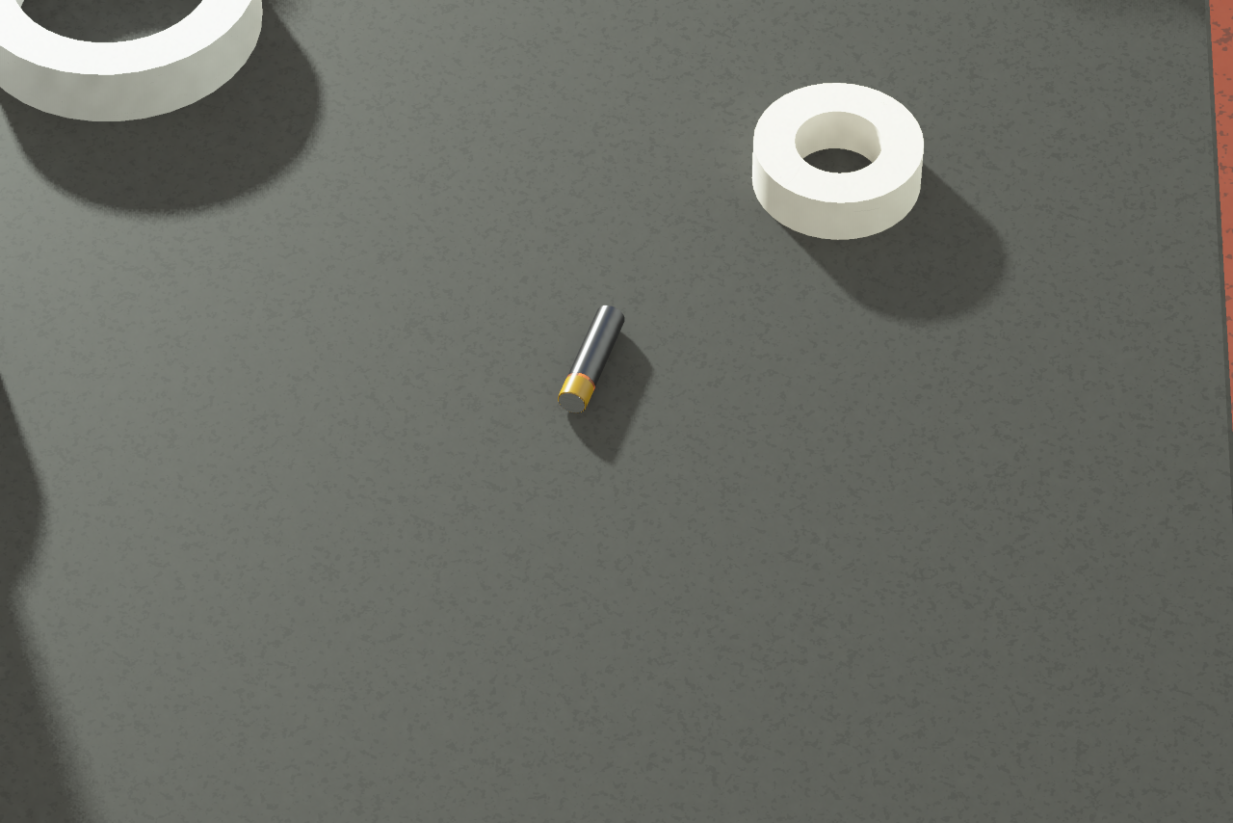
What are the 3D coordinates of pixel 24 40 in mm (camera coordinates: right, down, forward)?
(-219, -137, 1608)

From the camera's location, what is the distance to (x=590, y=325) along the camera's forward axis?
5.038 ft

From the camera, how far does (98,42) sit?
5.275 ft

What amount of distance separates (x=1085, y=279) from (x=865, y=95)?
0.109m

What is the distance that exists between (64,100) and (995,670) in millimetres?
420

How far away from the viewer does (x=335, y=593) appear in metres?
1.464

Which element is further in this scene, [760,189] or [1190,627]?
[760,189]

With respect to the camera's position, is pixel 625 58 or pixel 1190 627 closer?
pixel 1190 627

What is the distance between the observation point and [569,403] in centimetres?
151.5

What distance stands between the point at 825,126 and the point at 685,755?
28.5 cm

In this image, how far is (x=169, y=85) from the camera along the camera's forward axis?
160.8 centimetres

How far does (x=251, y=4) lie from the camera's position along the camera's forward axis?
1.625m

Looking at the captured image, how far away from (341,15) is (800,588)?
32.6 cm

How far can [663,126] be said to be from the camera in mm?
1614

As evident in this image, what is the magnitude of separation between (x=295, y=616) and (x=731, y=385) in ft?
0.594

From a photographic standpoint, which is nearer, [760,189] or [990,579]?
[990,579]

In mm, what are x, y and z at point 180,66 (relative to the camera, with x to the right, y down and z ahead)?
(-161, -127, 1604)

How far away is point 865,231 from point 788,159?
0.125 feet

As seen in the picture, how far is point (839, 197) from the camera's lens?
1.563 meters

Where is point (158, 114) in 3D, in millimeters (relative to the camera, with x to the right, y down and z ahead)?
(-170, -110, 1616)

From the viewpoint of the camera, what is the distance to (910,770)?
4.644ft
